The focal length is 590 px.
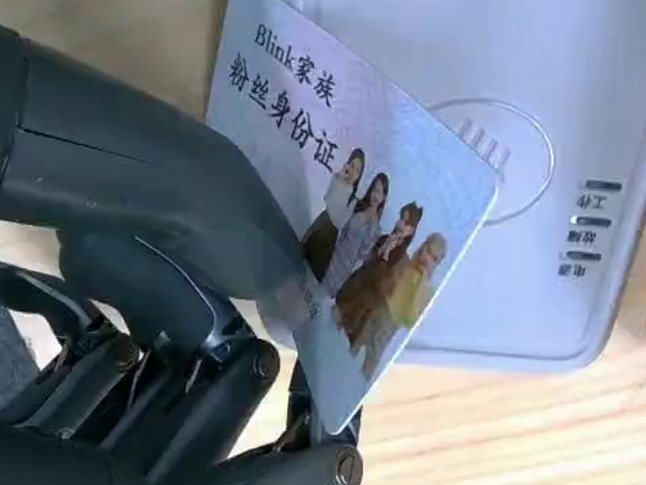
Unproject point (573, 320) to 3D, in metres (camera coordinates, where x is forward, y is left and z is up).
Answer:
(0.181, -0.077, -0.024)

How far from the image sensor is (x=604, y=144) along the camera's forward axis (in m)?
0.160

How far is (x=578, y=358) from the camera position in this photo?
0.611 ft

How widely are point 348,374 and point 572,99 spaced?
94mm

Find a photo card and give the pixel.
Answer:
(366, 220)

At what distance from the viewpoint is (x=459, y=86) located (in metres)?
0.158

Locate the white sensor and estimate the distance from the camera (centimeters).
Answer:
(542, 126), 16.0 centimeters

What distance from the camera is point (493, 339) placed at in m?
0.184

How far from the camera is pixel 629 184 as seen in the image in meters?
0.164

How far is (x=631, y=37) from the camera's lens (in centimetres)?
15.1

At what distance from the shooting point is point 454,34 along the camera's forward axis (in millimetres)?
153

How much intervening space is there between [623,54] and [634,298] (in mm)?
76

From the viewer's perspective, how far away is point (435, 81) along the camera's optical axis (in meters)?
0.158

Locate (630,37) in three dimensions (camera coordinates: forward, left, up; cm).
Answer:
(15.1, -7.6, 5.1)
